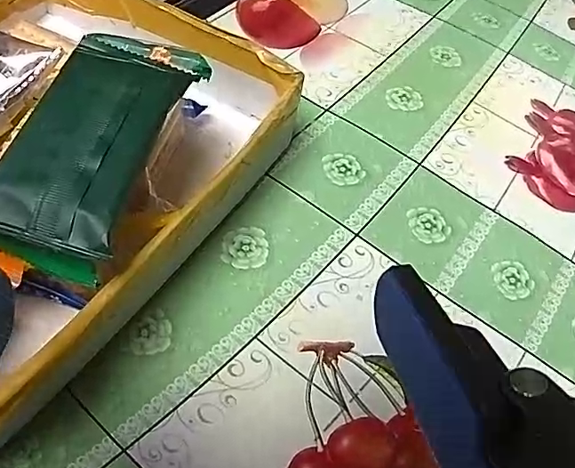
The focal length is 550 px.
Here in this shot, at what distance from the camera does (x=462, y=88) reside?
0.312m

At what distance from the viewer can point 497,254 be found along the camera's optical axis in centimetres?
24.6

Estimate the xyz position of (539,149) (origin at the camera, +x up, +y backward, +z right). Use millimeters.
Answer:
(41, -288, 145)

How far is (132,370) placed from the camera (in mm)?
200

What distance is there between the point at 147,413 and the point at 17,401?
0.188 feet

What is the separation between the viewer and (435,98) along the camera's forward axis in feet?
1.004

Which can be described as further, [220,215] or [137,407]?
[220,215]

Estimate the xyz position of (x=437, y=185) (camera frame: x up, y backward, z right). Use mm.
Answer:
(22, -267, 75)

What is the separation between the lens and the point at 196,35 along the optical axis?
249 millimetres

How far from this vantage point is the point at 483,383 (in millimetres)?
88

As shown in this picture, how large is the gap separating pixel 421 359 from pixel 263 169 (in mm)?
163

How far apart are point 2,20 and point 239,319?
21.7cm

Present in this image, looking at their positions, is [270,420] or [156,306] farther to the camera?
[156,306]

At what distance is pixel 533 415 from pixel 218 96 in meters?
0.224

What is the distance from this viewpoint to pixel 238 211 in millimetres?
249

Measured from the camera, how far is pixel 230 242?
0.784 ft
